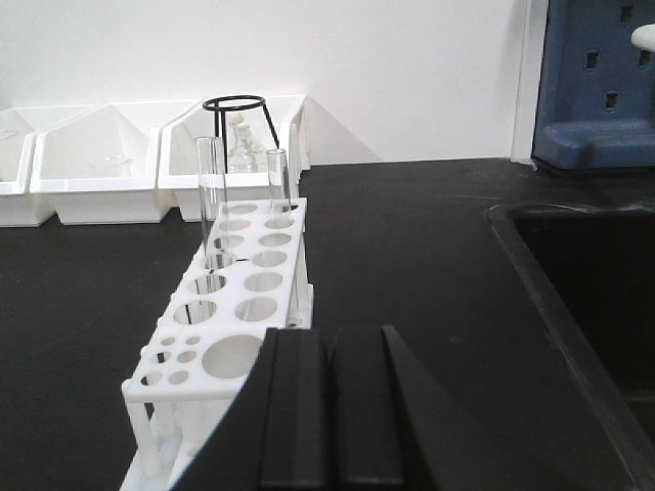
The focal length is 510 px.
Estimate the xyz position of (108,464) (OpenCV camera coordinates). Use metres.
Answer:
(-0.130, 0.142, 0.308)

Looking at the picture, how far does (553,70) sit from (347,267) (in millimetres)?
441

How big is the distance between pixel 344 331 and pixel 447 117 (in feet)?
2.36

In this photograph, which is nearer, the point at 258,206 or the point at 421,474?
the point at 421,474

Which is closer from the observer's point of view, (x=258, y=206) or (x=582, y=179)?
(x=258, y=206)

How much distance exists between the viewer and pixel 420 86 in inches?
29.94

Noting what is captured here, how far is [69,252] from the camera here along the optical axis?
58.2 centimetres

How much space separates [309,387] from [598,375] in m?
0.33

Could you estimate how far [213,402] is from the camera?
256 millimetres

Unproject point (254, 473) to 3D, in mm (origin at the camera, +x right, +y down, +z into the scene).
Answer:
(-10, 33, 69)

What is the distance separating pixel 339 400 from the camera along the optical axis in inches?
3.47

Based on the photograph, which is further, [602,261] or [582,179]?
[582,179]

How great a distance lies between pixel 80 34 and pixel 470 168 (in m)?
0.61

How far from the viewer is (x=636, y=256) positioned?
616mm

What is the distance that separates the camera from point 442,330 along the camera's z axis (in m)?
0.41

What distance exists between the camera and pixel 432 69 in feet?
2.46

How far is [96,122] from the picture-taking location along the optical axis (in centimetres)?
74.3

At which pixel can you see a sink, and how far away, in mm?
[594,298], 641 mm

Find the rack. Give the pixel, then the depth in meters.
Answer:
[228, 326], 0.266 meters
